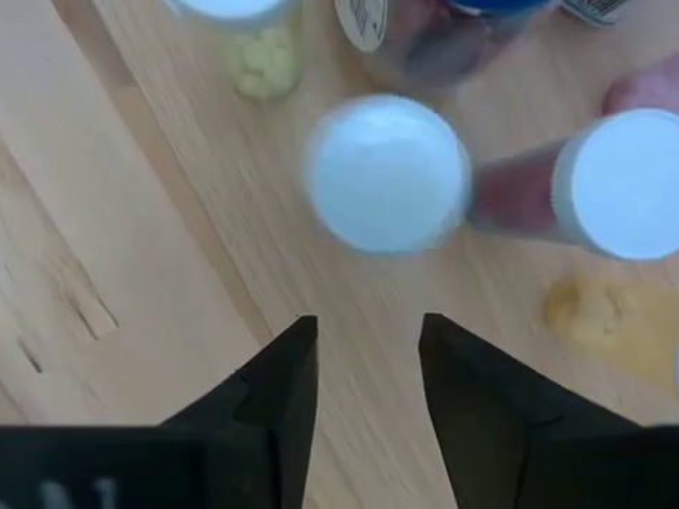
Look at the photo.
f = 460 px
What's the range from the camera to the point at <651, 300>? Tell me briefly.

Its depth is about 115 mm.

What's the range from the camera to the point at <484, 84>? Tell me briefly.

137 mm, roughly.

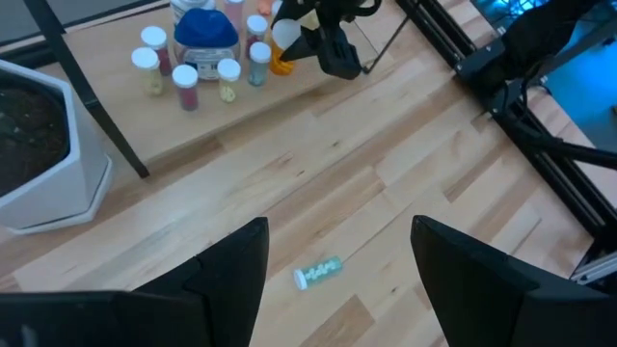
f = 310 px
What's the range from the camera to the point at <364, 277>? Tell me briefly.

Its depth is about 441 mm.

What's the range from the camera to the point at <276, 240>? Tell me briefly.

424 mm, roughly.

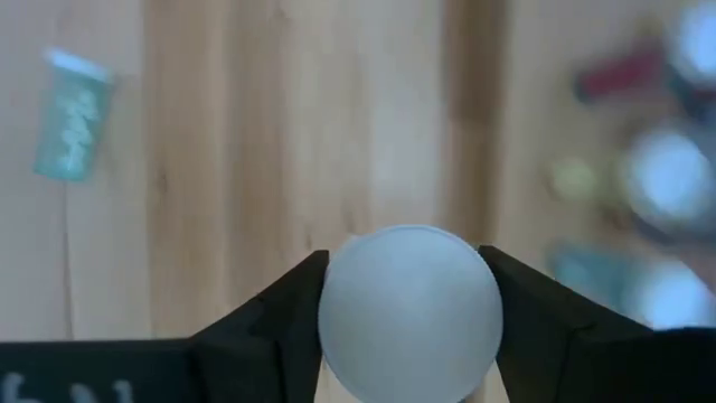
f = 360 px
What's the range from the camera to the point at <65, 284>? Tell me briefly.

Its depth is about 203 mm.

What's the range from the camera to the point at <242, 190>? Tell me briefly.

212 mm, roughly.

